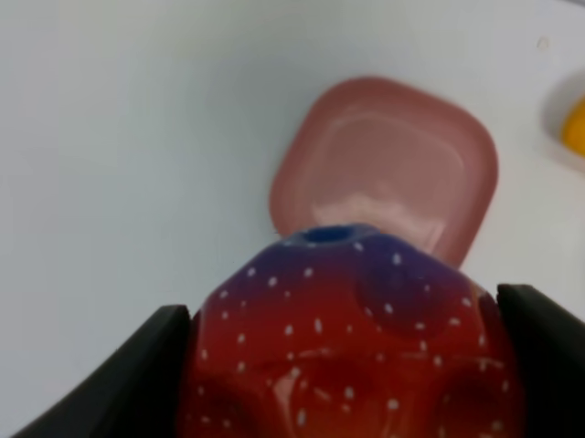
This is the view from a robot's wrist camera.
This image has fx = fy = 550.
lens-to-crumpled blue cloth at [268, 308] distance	not visible
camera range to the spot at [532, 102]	14.8 inches
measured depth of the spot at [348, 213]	14.7 inches
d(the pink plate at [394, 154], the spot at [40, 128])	10.6 inches
